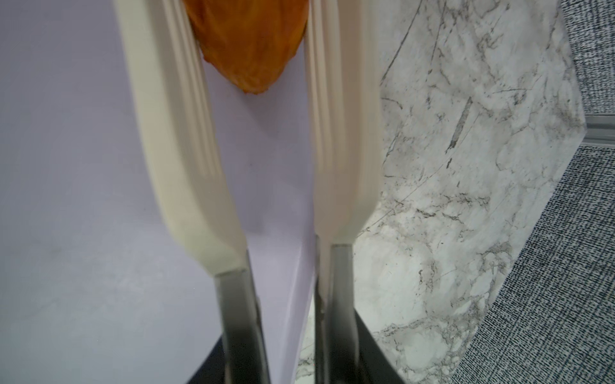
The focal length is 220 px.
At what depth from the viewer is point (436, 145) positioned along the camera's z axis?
176 mm

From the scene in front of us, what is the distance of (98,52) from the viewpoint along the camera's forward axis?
75 millimetres

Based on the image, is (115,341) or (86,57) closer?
(86,57)

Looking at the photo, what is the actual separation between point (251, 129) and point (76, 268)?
9.1 centimetres

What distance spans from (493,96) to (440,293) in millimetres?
201

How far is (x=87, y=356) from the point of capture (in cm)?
10.0

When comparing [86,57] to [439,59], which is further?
[439,59]

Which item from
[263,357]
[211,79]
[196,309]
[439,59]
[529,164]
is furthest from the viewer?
[529,164]

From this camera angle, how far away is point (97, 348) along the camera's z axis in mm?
100

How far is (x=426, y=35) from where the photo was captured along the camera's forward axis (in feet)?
0.467

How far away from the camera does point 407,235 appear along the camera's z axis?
0.191 m

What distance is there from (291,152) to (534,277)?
1.613 feet

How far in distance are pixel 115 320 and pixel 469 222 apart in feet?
1.000

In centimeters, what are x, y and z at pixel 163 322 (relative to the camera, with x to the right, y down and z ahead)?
(-6.9, 6.7, 11.1)

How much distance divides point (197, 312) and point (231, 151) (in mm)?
85

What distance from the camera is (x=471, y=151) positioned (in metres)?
0.200

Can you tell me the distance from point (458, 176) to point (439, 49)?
0.109 m

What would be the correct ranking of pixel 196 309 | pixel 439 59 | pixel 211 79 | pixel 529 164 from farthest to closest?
pixel 529 164
pixel 439 59
pixel 196 309
pixel 211 79

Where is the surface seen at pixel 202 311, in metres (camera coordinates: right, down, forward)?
(-0.053, 0.066, 0.119)

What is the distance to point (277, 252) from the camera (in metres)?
0.130

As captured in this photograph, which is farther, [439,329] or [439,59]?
[439,329]

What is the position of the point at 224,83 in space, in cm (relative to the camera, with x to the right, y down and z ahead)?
(-3.2, -4.2, 9.4)

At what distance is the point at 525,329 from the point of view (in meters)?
0.348
